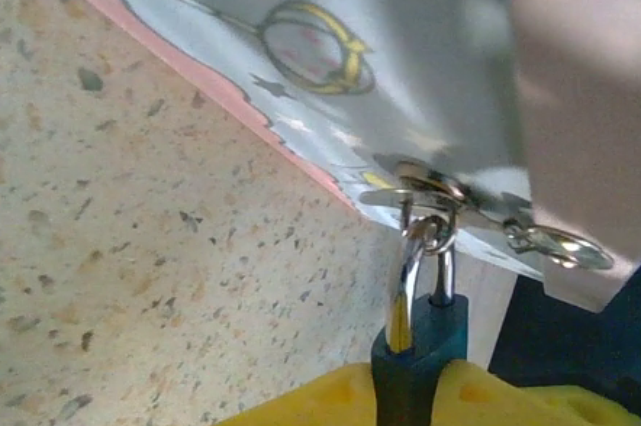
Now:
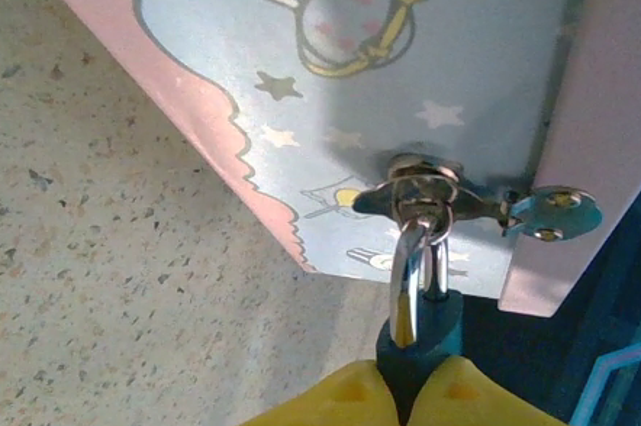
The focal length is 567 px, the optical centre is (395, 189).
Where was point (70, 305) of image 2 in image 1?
[226, 342]
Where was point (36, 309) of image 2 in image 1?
[197, 353]
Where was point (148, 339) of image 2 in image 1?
[295, 359]
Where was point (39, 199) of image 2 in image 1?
[192, 241]
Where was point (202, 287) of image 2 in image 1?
[338, 296]
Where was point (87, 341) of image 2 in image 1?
[243, 373]
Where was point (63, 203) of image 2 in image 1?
[213, 241]
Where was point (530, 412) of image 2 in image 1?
on the gripper
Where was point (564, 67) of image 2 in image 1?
moved
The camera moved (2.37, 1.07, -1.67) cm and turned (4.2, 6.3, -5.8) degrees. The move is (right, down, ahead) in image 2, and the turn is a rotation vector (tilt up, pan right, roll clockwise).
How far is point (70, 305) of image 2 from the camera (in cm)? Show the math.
In image 1: (226, 342)
Lens distortion: small
With the camera's turn undone = (226, 342) rotated by (-4.2, -6.3, 5.8) degrees = (133, 373)
Disparity in y = 373 − 305 = 68 px
Pixels from centre = 373 − 189 = 184 px
Depth = (focal length × move down − pixels from centre × move ahead) / disparity = (567 × 1.07 − 184 × (-1.67)) / 68 = (606.69 − (-307.28)) / 68 = 913.97 / 68 = 13.4 cm
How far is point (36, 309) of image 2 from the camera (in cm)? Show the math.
In image 1: (197, 353)
Lens distortion: small
With the camera's turn undone = (197, 353) rotated by (-4.2, -6.3, 5.8) degrees = (99, 382)
Disparity in y = 382 − 309 = 73 px
Pixels from centre = 382 − 189 = 193 px
Depth = (focal length × move down − pixels from centre × move ahead) / disparity = (567 × 1.07 − 193 × (-1.67)) / 73 = (606.69 − (-322.31)) / 73 = 929 / 73 = 12.7 cm
